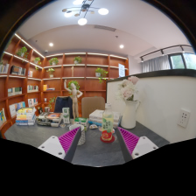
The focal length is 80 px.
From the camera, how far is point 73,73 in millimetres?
2374

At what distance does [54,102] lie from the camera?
2.444 metres

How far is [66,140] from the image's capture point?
9.2cm

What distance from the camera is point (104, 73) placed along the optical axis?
2.462 m

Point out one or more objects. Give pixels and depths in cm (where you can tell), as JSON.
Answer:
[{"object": "grey table", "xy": [94, 156], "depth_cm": 26.6}, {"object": "wall socket", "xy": [184, 116]}, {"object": "white box", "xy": [96, 115], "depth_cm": 59.6}, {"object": "small red cup", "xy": [107, 135], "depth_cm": 35.6}]

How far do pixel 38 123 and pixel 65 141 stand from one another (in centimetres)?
59.8

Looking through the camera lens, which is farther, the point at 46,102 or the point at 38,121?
the point at 46,102

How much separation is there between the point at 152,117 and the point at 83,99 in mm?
985

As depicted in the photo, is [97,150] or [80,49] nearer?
[97,150]

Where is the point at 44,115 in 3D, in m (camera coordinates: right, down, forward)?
(-0.495, 0.159, 0.552)

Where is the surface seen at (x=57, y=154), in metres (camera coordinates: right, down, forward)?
(-0.044, 0.060, 0.054)

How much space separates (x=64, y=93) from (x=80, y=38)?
6.142ft

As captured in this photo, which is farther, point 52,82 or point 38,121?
point 52,82

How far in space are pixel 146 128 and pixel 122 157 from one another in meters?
0.359

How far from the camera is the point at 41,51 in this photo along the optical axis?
173.4cm

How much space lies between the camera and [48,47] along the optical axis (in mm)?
1689

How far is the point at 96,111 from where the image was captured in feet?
2.218

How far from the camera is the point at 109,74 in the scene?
260.4 cm
